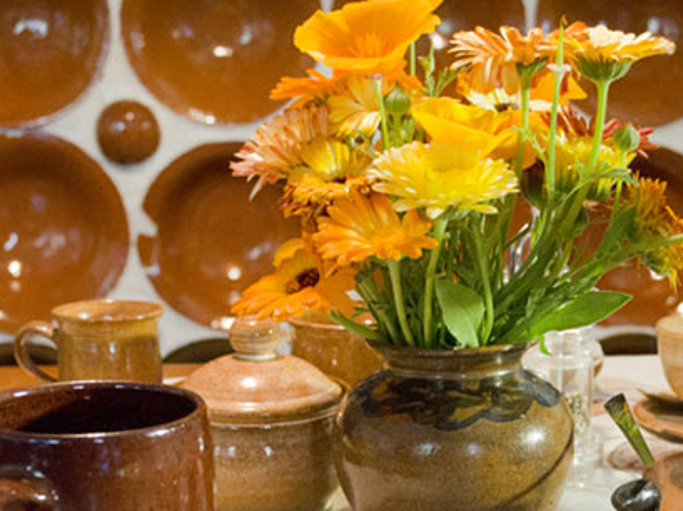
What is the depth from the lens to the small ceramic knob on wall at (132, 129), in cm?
150.6
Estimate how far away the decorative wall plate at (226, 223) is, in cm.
160.3
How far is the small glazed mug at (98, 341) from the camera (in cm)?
98.2
